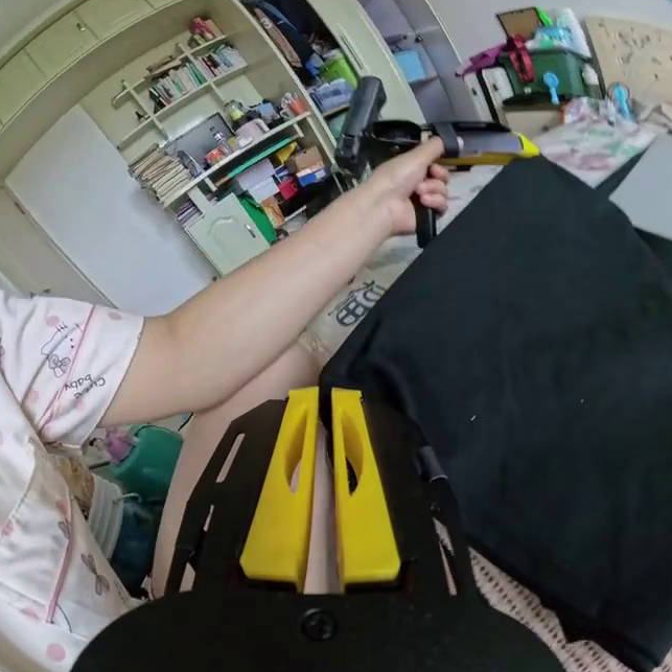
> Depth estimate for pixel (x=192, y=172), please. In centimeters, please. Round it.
257cm
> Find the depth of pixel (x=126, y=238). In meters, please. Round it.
3.07m
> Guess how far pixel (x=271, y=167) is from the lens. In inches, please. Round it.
119in
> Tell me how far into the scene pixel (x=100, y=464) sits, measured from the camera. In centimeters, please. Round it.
122cm
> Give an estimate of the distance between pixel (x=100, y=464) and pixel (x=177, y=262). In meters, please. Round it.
2.82m
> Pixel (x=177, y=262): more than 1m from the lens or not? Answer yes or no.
Yes
